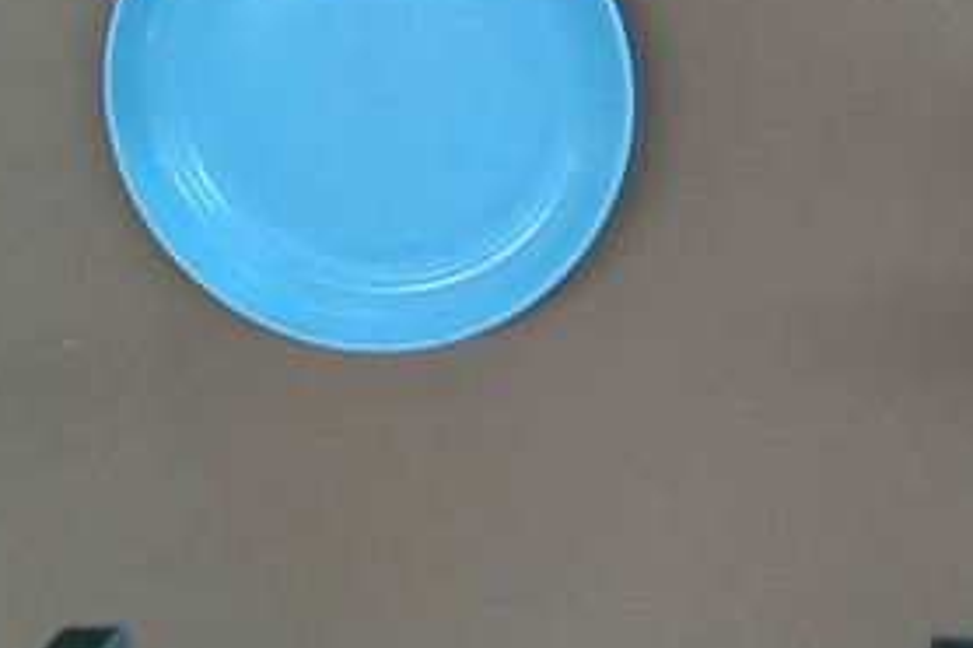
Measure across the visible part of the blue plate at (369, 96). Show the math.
Real size: about 20.2 cm
Opposite edges: (103, 92), (635, 92)
Size in the image = 635 - 103 = 532 px
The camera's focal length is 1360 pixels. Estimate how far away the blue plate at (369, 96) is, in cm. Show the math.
Depth = focal length * real size / size in the image = 1360 * 20.2 / 532 = 51.6 cm
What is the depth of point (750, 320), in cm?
55.4
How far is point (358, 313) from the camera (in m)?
0.538
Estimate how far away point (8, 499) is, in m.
0.572
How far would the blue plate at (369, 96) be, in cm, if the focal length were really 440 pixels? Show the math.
Depth = focal length * real size / size in the image = 440 * 20.2 / 532 = 16.7 cm
